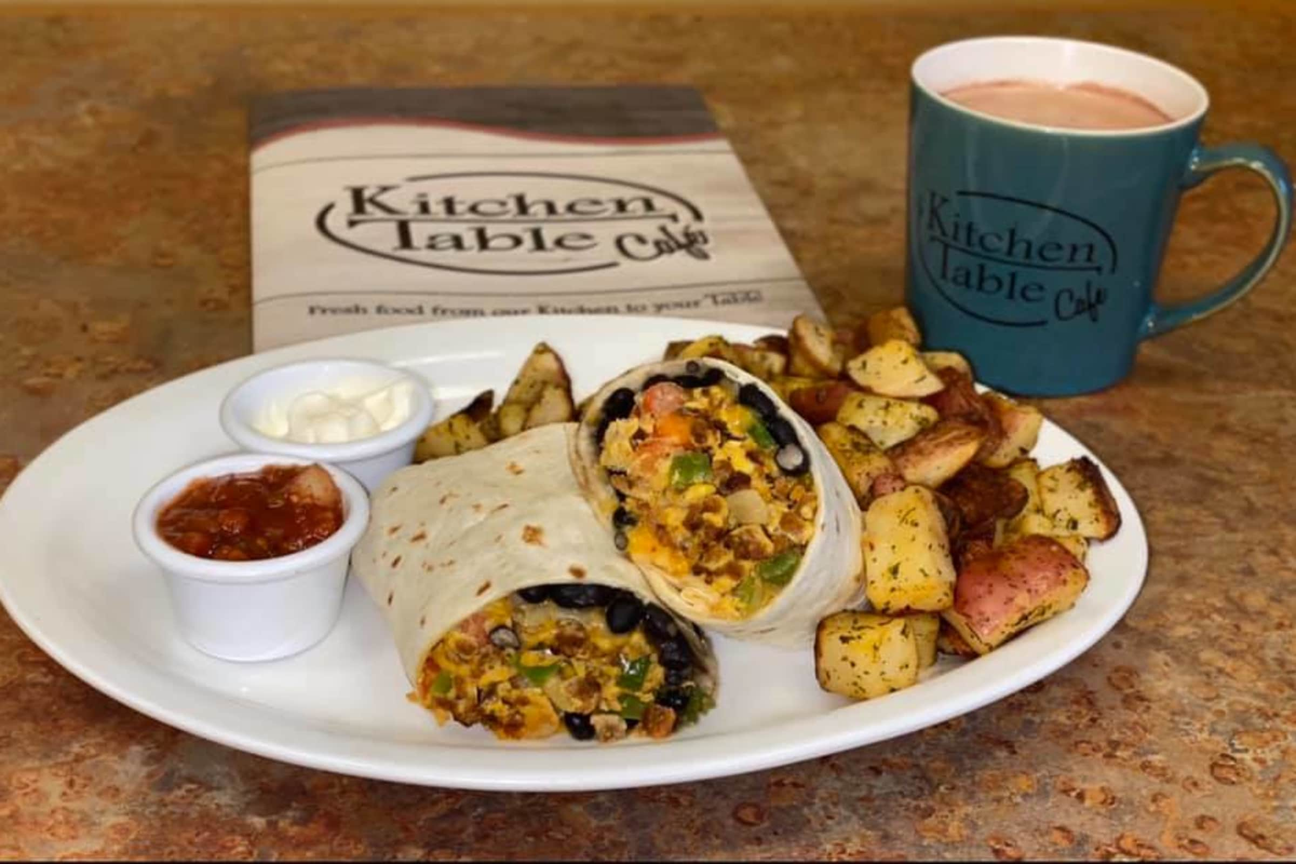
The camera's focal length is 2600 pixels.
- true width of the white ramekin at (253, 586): 0.058m
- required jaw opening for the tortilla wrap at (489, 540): 0.070m
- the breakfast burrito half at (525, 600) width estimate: 0.068m
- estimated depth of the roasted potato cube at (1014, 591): 0.703m
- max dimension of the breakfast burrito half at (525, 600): 0.103m
